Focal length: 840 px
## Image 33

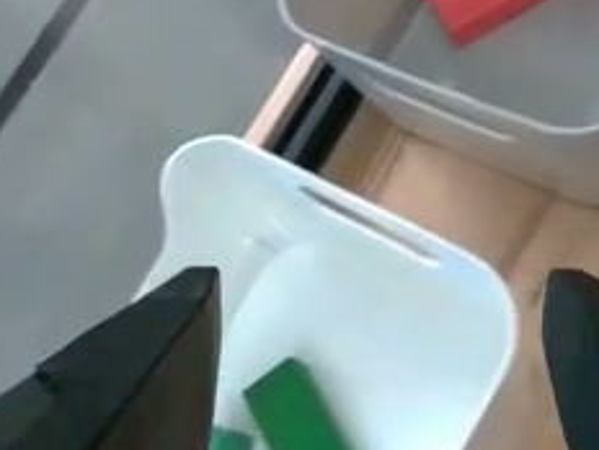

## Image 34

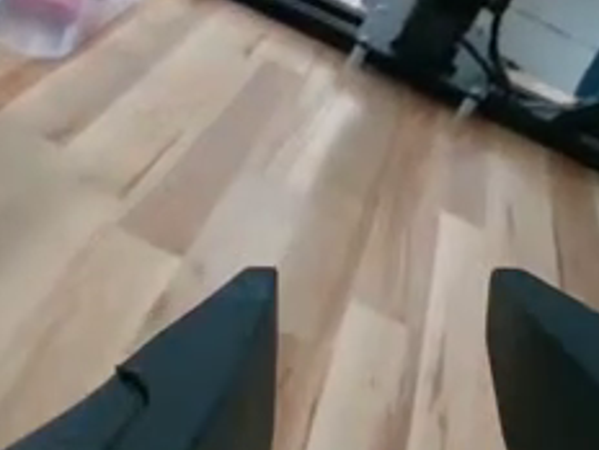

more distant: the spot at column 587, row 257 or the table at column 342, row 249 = The spot at column 587, row 257
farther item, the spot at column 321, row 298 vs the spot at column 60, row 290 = The spot at column 321, row 298
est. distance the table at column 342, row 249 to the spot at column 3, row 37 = 252 mm
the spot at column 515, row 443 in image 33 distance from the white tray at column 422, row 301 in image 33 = 60 mm
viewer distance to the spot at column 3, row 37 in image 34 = 526 mm
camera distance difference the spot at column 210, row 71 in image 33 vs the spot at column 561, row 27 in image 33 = 1190 mm
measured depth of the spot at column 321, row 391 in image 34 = 387 mm
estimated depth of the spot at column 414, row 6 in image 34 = 730 mm
